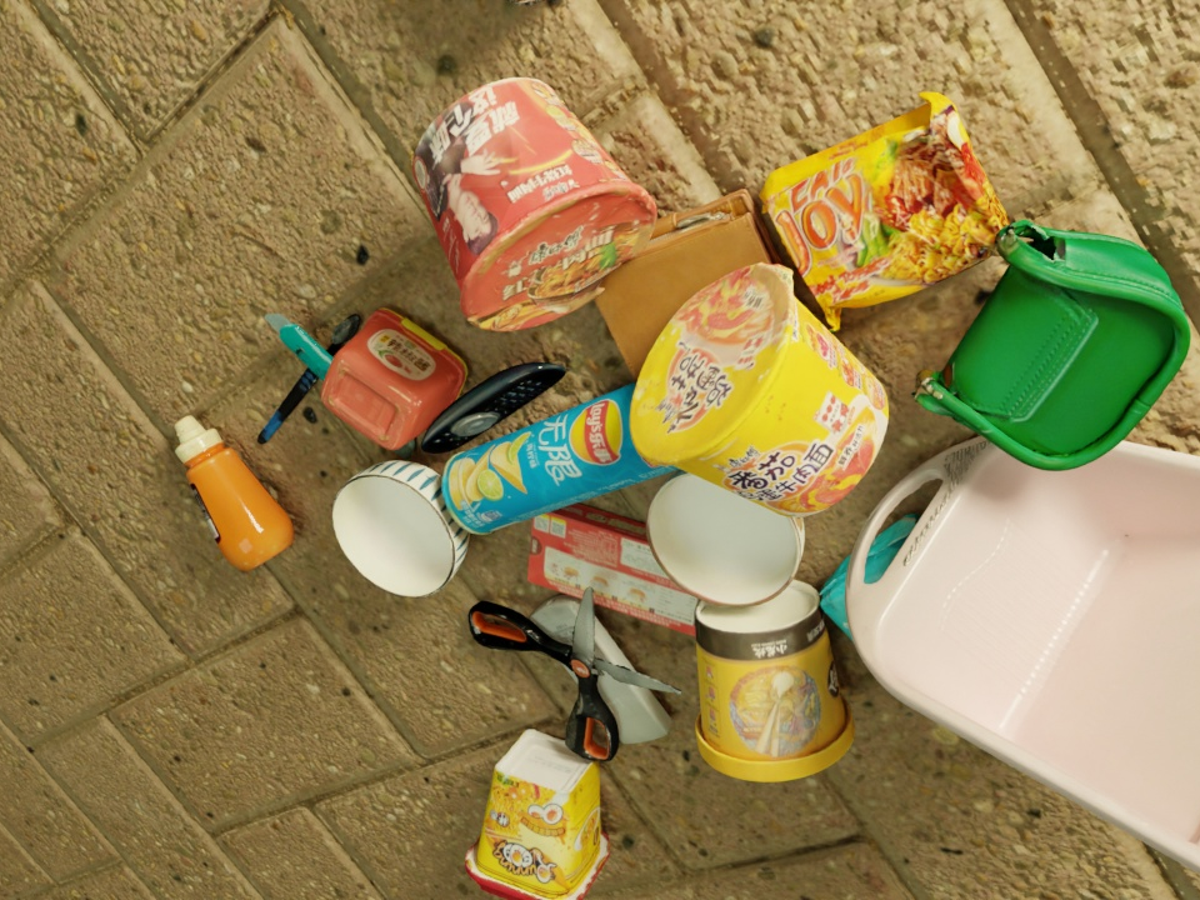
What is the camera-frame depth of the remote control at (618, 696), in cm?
97.9
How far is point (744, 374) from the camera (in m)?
0.661
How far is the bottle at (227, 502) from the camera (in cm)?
103.9
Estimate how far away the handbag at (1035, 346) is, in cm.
66.5
